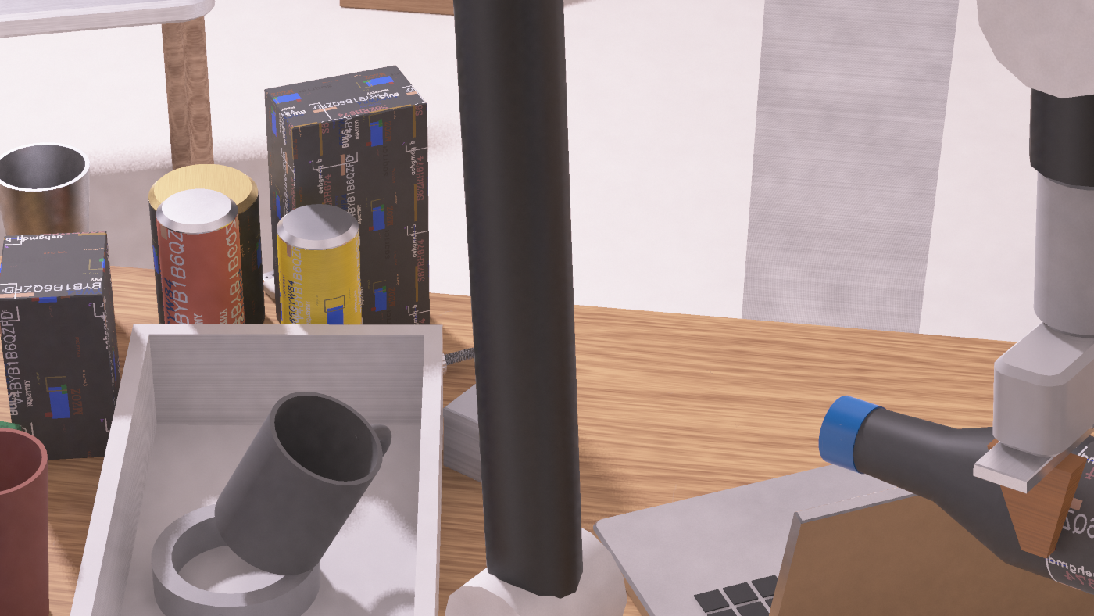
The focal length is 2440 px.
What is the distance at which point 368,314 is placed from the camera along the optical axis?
5.506ft

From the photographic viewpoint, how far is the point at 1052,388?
89.7 centimetres

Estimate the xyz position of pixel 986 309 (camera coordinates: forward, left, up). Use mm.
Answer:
(3198, -577, -2)

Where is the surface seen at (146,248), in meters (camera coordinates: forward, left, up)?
(3.289, 0.540, 0.081)

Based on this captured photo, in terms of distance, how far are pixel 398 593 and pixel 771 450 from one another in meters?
0.28

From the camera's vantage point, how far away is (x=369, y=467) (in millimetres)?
1428

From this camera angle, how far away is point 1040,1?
0.85 meters

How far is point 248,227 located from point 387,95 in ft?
0.44

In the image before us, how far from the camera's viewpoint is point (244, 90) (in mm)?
3666

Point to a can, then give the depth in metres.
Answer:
[200,259], 1.579 metres

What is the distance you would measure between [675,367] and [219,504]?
14.88 inches

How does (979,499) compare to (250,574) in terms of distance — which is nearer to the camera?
(979,499)

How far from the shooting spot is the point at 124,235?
3.31 metres

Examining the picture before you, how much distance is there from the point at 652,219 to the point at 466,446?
6.033 ft

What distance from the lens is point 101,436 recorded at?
5.159ft

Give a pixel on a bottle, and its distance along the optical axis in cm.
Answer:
(952, 483), 98.8 cm

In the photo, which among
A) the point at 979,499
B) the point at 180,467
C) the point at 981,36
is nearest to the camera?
the point at 979,499

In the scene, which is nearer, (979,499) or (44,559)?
(979,499)

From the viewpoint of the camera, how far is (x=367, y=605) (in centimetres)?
145.9
